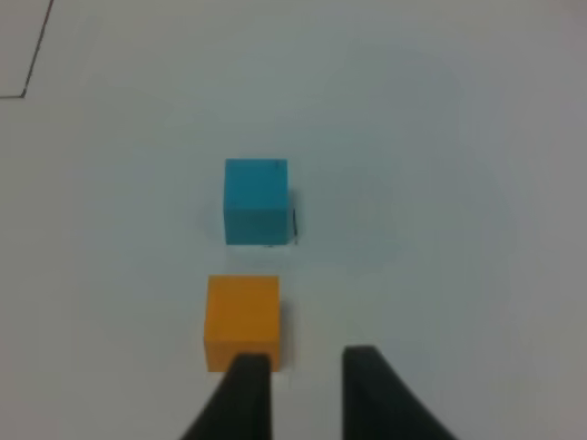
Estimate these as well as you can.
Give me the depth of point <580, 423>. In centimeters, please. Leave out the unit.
37.8
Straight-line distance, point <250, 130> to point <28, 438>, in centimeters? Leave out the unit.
25.8
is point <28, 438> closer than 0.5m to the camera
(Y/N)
Y.
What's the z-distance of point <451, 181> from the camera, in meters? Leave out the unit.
0.484
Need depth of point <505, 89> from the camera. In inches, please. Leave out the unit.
21.5
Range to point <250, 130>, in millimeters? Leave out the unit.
507
